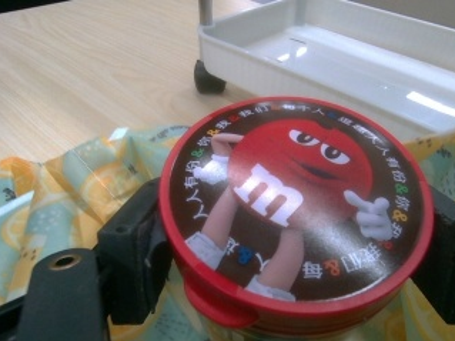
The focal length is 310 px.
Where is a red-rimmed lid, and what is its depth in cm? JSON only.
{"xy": [297, 203], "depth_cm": 7.3}
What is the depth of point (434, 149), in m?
0.127
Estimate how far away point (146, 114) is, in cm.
30.2
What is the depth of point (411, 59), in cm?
36.4
